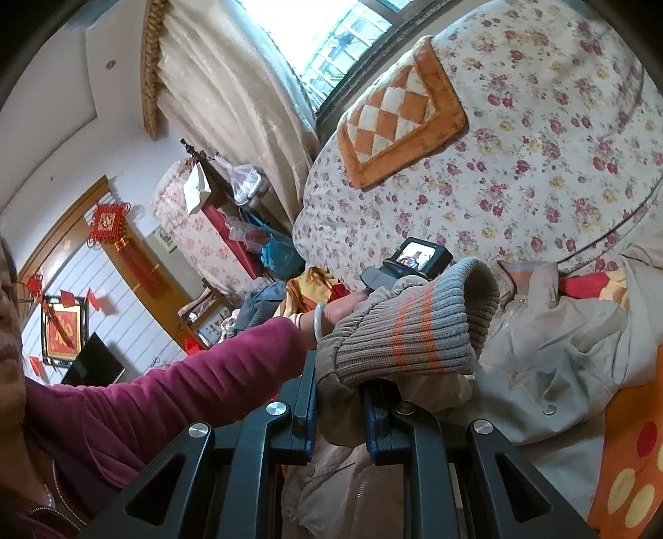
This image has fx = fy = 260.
Where along the depth axis is point (134, 250), counting from the camera, in centimetres? A rough figure will do. Return JSON.
Answer:
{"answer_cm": 173}
Where along the depth axis is point (485, 254), counting from the camera, in centimetres? A rough figure will do. Return JSON.
Answer:
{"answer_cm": 42}
Depth reading at point (237, 268), in centimetres? A rough figure will do. Return JSON.
Answer:
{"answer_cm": 170}
